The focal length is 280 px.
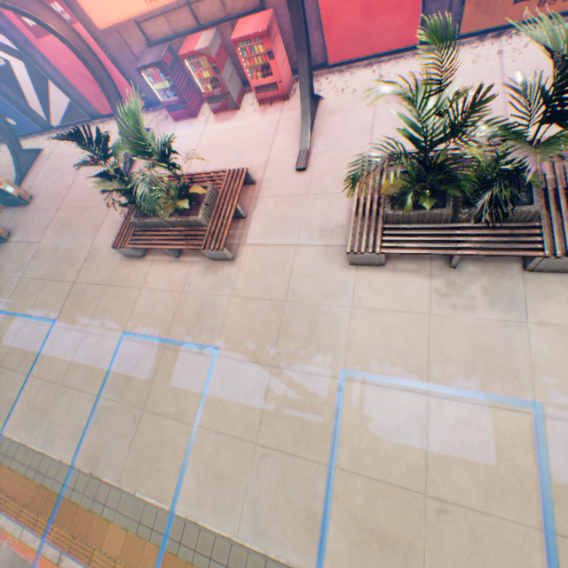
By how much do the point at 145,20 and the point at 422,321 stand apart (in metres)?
12.0

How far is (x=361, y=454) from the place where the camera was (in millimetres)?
4973

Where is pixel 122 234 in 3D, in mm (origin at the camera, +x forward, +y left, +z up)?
(8586, 4870, 1489)

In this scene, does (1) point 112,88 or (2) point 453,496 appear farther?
(1) point 112,88

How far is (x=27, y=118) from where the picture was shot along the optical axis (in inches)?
553

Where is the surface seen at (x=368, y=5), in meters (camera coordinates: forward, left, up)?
(7.52, -2.24, 7.36)

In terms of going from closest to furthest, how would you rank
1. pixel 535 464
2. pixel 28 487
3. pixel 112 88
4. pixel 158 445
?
pixel 535 464
pixel 158 445
pixel 28 487
pixel 112 88

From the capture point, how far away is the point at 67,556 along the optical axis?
5.98 m

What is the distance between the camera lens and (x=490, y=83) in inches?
281

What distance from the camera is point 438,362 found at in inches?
202

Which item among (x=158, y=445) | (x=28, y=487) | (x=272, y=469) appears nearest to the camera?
(x=272, y=469)

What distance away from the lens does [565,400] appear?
4.39 metres

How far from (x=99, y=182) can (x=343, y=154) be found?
634 cm

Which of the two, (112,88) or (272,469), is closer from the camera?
(272,469)

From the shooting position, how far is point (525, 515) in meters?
4.06

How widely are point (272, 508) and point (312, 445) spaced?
51.1 inches

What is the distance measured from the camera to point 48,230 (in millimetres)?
11180

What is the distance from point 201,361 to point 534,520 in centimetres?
632

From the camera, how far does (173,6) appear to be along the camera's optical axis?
828 centimetres

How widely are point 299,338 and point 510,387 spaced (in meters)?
3.74

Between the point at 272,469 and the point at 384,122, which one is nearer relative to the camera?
the point at 272,469

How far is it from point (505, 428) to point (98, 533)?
26.5ft

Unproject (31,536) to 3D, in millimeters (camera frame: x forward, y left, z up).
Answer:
(6414, 5703, -5703)
